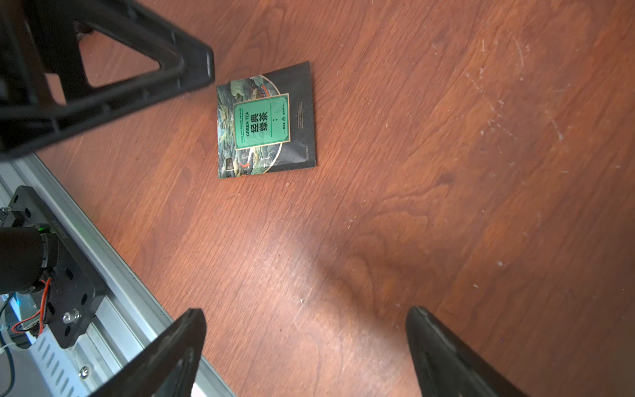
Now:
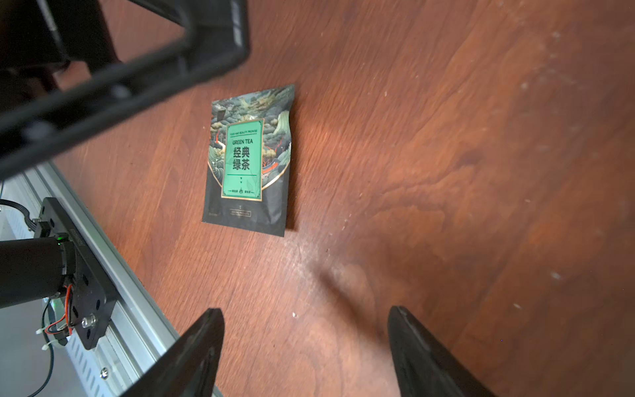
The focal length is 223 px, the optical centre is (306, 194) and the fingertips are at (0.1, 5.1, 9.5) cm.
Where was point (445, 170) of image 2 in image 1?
[428, 186]
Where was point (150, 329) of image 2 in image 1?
[144, 322]
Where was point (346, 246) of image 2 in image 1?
[351, 241]
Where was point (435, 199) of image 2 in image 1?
[421, 207]
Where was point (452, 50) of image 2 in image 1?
[435, 101]
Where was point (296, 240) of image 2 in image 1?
[307, 236]
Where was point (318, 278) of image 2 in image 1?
[325, 268]
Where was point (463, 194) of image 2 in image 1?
[441, 204]
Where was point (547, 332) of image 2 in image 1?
[494, 303]
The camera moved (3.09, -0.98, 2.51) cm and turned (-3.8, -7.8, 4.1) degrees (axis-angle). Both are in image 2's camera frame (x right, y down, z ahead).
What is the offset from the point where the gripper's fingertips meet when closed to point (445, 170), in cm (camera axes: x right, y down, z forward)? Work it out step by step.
Match in image 1: (428, 186)
Lens distortion: small
Corrected for the turn = (428, 186) rotated by (3.8, 7.8, -4.1) degrees = (470, 159)
Shift in x = 470 - 445 = 25 px
Pixels from centre = 470 - 306 = 164 px
Depth = (focal length · move right - pixels from centre · move ahead) / shift = (223 · 3.09 - 164 · 2.51) / 25 = (689.07 - 411.64) / 25 = 277.43 / 25 = 11.1 cm
Right of the camera = (x - centre x) · depth / focal length = (445 - 306) · 11.1 / 223 = 6.9 cm
Down from the camera = (y - centre y) · depth / focal length = (170 - 194) · 11.1 / 223 = -1.2 cm
Offset = (right, down, depth) - fingertips = (6.9, -1.2, 11.1) - (0.1, 5.1, 9.5) = (6.8, -6.3, 1.6) cm
Would the fingertips close on that exact spot? no
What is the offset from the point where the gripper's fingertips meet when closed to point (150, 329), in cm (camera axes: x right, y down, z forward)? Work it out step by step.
Match in image 1: (144, 322)
Lens distortion: small
Corrected for the turn = (144, 322) rotated by (3.8, 7.8, -4.1) degrees = (199, 303)
Shift in x = 199 - 150 = 49 px
Pixels from centre = 199 - 306 = -107 px
Depth = (focal length · move right - pixels from centre · move ahead) / shift = (223 · 3.09 - (-107) · 2.51) / 49 = (689.07 - (-268.57)) / 49 = 957.64 / 49 = 19.5 cm
Right of the camera ≈ -13.6 cm
Down from the camera ≈ 10.9 cm
Offset = (right, down, depth) - fingertips = (-13.6, 10.9, 19.5) - (0.1, 5.1, 9.5) = (-13.7, 5.8, 10.0) cm
Would the fingertips close on that exact spot? no
